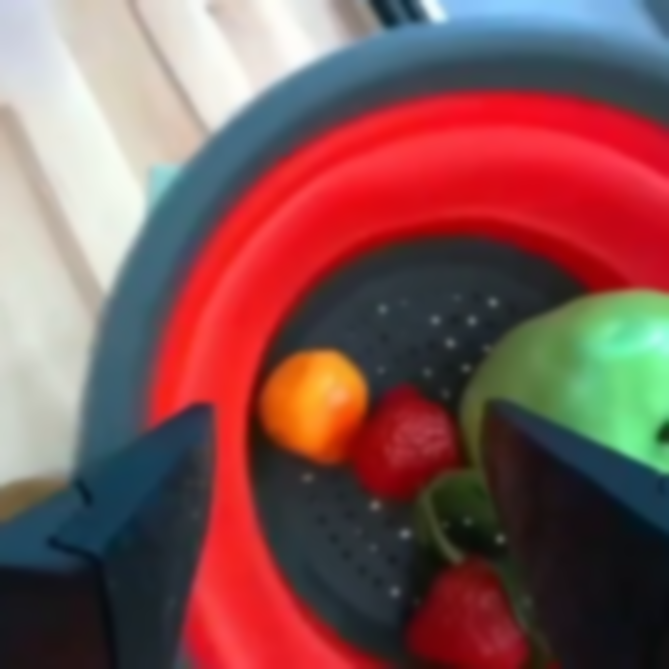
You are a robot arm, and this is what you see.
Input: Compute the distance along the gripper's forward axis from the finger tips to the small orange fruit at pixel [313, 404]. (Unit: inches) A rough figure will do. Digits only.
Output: 2
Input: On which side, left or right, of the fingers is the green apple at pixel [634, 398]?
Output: right
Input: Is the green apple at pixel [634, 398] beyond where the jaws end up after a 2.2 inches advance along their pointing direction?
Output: No
